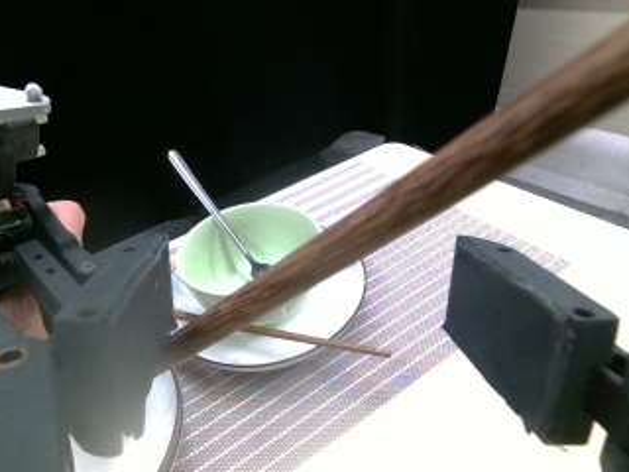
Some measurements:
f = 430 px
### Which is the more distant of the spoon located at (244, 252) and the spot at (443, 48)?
Comparing the spot at (443, 48) and the spoon located at (244, 252), the more distant object is the spot at (443, 48).

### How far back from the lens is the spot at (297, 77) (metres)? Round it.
The camera is separated from the spot at (297, 77) by 1.52 metres.

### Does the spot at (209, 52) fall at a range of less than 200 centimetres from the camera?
Yep.

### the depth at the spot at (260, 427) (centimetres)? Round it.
The spot at (260, 427) appears at a camera distance of 30 centimetres.

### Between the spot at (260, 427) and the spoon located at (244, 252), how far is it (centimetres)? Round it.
The estimated distance from the spot at (260, 427) to the spoon located at (244, 252) is 15 centimetres.

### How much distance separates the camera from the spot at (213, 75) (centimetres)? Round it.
The depth of the spot at (213, 75) is 129 centimetres.

